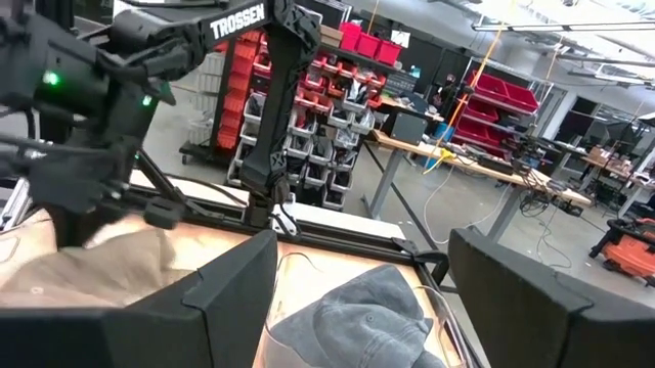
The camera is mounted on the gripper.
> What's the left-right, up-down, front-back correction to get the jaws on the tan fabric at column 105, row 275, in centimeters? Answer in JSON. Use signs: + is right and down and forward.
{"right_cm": -29.8, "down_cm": 20.0, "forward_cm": 25.5}
